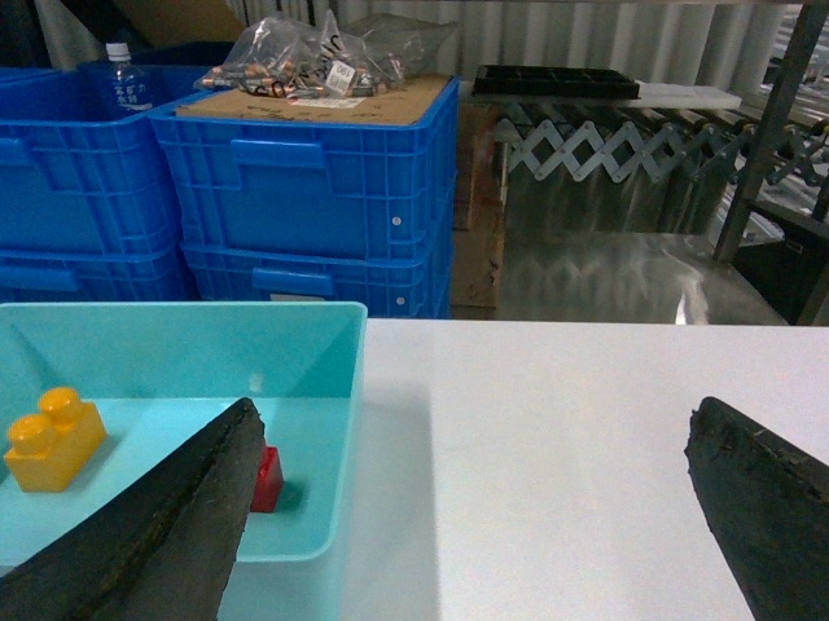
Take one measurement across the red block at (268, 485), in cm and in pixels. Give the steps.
True size ≈ 4.3 cm
Edge pixels: (263, 511), (276, 451)
Apparent size = √((276 − 263)² + (511 − 451)²) = 61 px
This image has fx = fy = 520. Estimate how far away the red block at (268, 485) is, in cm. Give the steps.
Distance from the camera = focal length × true size / apparent size = 520 × 4.3 / 61 = 36.7 cm
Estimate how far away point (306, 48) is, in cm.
74.4
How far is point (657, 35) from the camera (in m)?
1.787
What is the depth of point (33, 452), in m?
0.367
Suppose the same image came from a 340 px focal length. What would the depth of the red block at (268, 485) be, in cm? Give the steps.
Distance from the camera = focal length × true size / apparent size = 340 × 4.3 / 61 = 24.0 cm
